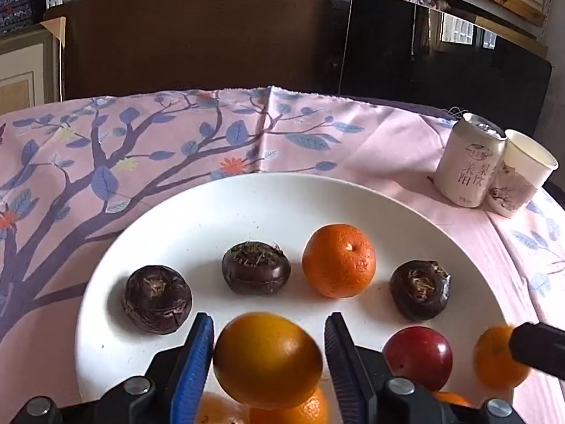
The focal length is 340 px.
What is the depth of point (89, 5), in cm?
71.9
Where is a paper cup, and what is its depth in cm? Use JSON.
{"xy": [526, 167], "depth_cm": 26.8}
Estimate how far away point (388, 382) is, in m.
0.078
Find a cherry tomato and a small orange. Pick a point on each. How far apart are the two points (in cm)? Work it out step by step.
Cherry tomato: at (416, 352), depth ≈ 15.1 cm
Small orange: at (337, 256), depth ≈ 19.3 cm
Offset across the image ≈ 5.8 cm
Depth offset = 19.3 - 15.1 = 4.2 cm
Straight-line distance = sqrt(offset across the image^2 + depth offset^2) = sqrt(5.8^2 + 4.2^2) = 7.2 cm
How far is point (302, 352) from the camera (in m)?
0.110
